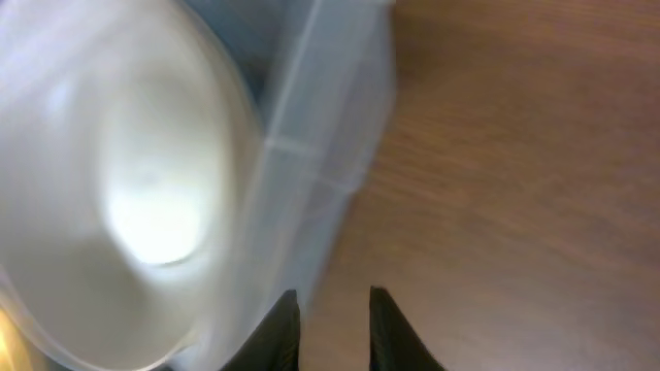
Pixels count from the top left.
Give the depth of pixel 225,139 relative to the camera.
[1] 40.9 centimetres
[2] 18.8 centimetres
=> 2
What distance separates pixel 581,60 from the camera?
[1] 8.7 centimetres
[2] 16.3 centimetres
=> 2
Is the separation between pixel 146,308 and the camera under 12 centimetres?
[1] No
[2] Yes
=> 1
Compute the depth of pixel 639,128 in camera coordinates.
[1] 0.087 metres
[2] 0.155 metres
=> 2
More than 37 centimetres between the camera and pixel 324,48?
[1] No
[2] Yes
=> 1
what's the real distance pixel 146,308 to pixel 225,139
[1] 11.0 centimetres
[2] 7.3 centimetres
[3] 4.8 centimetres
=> 1
